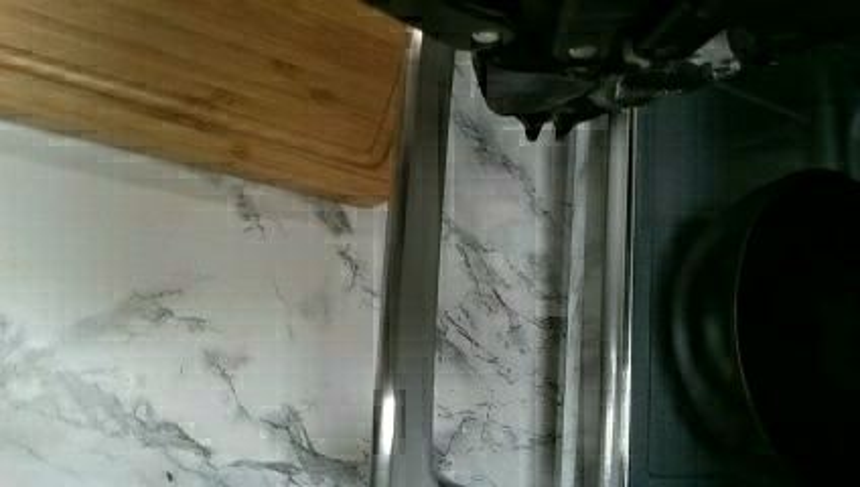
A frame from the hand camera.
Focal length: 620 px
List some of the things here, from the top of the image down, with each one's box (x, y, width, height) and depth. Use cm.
wooden cutting board: [0, 0, 406, 205], 28.8 cm
black stovetop: [631, 47, 229, 440], 38.0 cm

